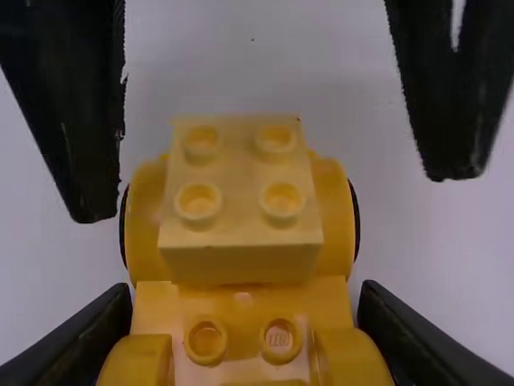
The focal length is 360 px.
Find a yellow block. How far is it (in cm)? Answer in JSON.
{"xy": [240, 213], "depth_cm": 7.1}
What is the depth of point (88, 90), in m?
0.063
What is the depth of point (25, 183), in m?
0.122
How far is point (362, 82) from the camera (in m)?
0.152
